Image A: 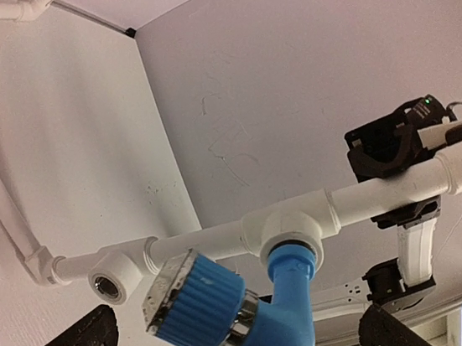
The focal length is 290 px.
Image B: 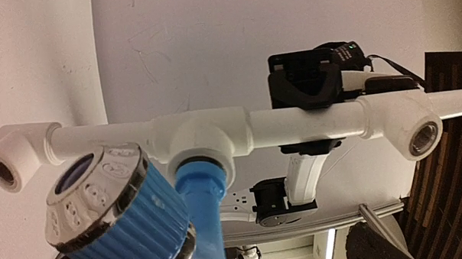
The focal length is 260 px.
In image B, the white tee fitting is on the left.
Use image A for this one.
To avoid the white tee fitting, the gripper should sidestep left.
